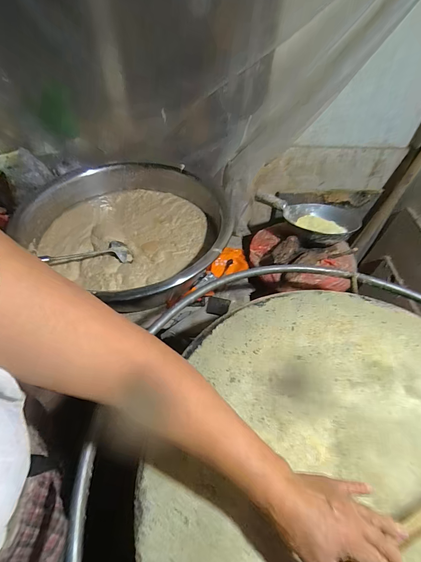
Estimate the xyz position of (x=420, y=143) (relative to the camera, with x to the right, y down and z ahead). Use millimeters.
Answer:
(691, -449, 925)

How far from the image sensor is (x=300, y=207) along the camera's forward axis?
95.7 cm

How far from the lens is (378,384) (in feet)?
1.526

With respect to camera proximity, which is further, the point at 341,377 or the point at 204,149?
the point at 204,149

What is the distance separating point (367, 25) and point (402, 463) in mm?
957

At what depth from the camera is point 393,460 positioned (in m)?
0.388

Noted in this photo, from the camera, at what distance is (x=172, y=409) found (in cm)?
27.4

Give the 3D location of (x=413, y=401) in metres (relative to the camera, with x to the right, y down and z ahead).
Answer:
(0.333, 0.197, 0.447)

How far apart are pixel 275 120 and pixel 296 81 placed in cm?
10.6

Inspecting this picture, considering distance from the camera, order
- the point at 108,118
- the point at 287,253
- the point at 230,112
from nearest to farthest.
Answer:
the point at 287,253 → the point at 230,112 → the point at 108,118

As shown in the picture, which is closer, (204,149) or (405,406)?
(405,406)

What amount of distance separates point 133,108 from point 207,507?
44.83 inches

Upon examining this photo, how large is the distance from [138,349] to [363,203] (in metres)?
1.129

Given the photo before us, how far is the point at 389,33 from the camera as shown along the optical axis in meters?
0.699

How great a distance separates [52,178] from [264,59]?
0.739 meters

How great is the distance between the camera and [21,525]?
367 mm

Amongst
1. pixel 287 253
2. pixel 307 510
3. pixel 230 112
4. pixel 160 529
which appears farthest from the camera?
pixel 230 112

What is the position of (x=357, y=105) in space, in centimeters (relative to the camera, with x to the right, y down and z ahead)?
(44.4, -52.6, 85.5)

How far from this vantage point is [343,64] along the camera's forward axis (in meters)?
0.733

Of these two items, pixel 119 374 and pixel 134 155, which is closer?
pixel 119 374

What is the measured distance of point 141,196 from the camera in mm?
1036

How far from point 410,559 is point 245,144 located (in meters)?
0.977

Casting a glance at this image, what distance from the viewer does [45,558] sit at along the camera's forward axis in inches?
17.62
